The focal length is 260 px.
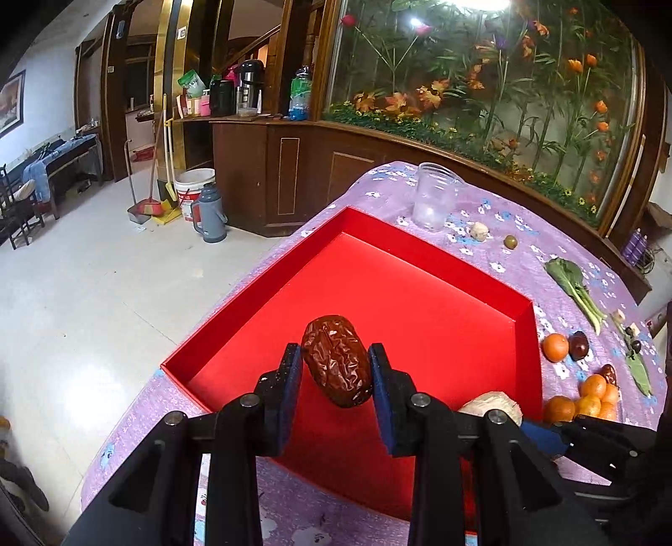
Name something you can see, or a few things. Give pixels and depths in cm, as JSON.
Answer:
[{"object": "wrinkled dried red date", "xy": [337, 361], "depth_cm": 10.2}, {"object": "red tray", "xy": [420, 294], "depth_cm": 24.0}]

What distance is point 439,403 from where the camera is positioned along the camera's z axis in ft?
0.244

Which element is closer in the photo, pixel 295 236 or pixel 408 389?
pixel 408 389

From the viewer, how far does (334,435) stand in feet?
0.444

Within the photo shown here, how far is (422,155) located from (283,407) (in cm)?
130.5

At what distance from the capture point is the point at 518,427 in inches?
2.21

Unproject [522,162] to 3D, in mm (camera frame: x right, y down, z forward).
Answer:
(971, -624, 969)

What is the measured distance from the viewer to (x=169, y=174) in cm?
152.2

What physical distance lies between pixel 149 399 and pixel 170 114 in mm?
1950

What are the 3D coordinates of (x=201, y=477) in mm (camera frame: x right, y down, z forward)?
(-78, 114, 104)

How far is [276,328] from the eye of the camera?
0.183 metres

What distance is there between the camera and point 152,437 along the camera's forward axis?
5.3 cm

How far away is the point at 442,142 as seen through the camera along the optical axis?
1080 millimetres

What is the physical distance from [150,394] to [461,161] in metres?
1.341

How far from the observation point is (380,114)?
109.7 centimetres

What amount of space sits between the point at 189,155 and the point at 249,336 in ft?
6.442

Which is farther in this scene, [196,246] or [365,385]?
[196,246]

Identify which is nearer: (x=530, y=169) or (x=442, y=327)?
(x=442, y=327)
